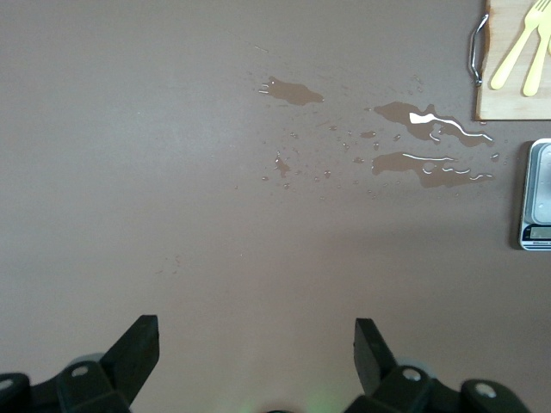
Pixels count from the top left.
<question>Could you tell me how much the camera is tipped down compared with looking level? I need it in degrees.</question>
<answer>81</answer>
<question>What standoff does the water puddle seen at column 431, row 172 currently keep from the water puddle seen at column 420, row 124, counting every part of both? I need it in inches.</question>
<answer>0.9</answer>
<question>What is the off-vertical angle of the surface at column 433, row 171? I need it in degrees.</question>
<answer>90</answer>
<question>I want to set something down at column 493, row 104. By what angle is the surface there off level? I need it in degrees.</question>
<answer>4</answer>
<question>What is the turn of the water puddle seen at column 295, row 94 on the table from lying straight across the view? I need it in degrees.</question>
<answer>15</answer>
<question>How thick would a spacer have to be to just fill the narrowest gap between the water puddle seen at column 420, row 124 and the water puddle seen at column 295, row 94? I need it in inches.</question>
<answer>3.7</answer>
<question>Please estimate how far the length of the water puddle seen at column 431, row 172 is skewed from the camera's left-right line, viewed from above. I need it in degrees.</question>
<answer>6</answer>
